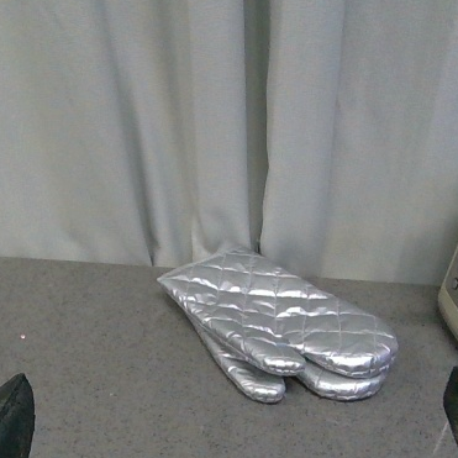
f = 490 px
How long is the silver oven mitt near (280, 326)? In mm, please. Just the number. 278
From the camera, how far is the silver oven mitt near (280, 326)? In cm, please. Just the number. 53.9
